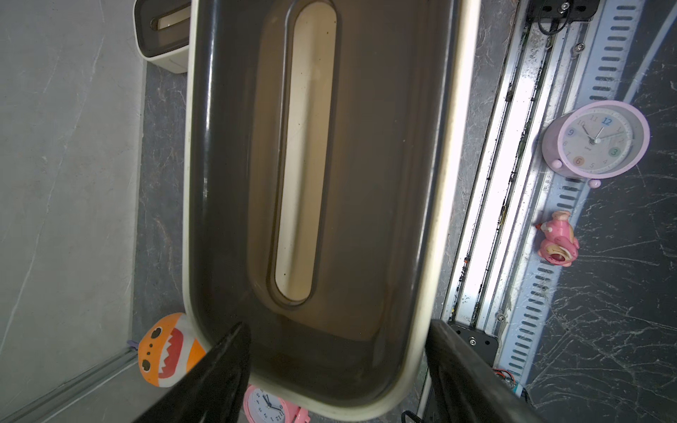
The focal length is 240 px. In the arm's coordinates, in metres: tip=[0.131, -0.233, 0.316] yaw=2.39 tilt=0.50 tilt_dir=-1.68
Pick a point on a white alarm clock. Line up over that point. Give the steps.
White alarm clock: pixel (596, 141)
Going straight down, the gripper lands at: (397, 220)
Error right in the picture ~ 0.234 m
Error up in the picture ~ 0.102 m
Picture right, in the arm's axes = (cos(yaw), sin(yaw)) = (cos(2.39), sin(2.39)) = (-0.731, 0.683)
Picture up, in the arm's axes = (-sin(yaw), cos(yaw)) = (-0.683, -0.731)
Move = error right * picture right + error up * picture up = 0.234 * (-0.731, 0.683) + 0.102 * (-0.683, -0.731) = (-0.241, 0.085) m
Goal = tip + move = (0.131, -0.233) + (-0.241, 0.085) = (-0.110, -0.148) m
Distance to move = sqrt((-0.241)**2 + 0.085**2) = 0.256 m
Lined up before moving (within 0.02 m)? 0.256 >= 0.02, so no
